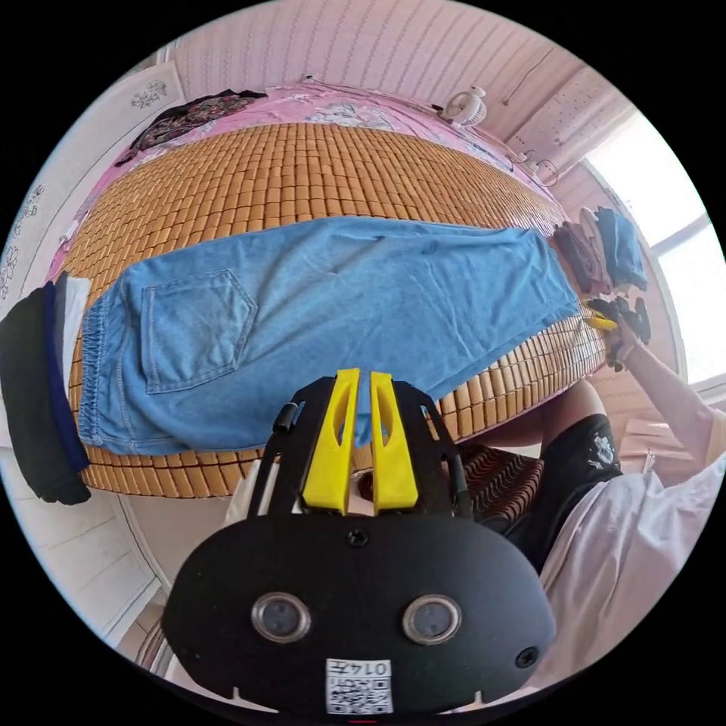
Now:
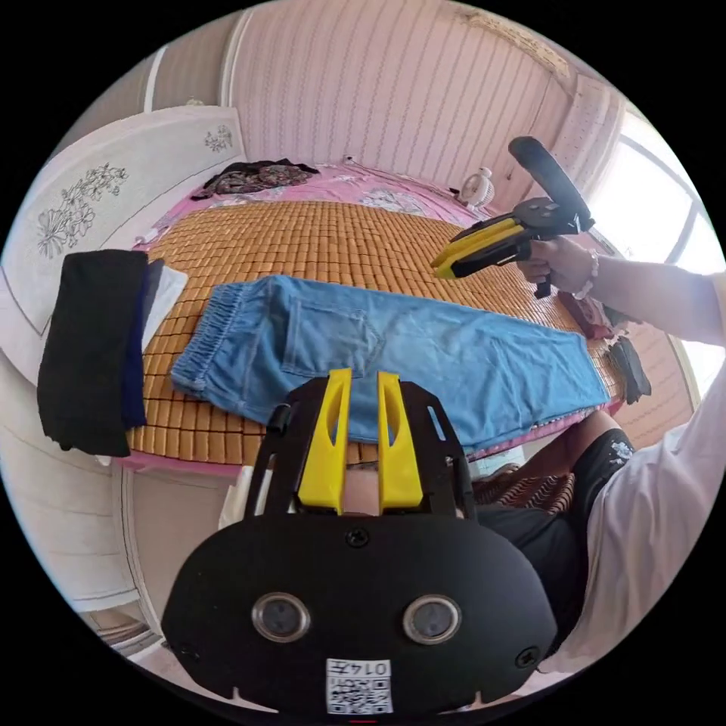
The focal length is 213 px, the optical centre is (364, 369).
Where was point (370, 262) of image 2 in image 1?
[296, 195]
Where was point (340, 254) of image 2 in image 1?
[255, 192]
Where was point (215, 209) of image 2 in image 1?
[134, 170]
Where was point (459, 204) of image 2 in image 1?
[442, 121]
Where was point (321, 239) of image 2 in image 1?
[236, 176]
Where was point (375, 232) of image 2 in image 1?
[313, 153]
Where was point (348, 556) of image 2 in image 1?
on the gripper
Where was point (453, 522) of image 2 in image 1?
on the gripper
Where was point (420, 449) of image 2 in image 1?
on the gripper
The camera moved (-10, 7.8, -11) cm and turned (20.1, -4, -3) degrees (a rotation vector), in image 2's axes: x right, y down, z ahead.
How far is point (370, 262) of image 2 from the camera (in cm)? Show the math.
Match in image 1: (296, 195)
Lens distortion: too large to triangulate
Depth ≈ 49.7 cm
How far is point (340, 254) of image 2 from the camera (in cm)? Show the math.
Match in image 1: (255, 192)
Lens distortion: too large to triangulate
Depth ≈ 49.2 cm
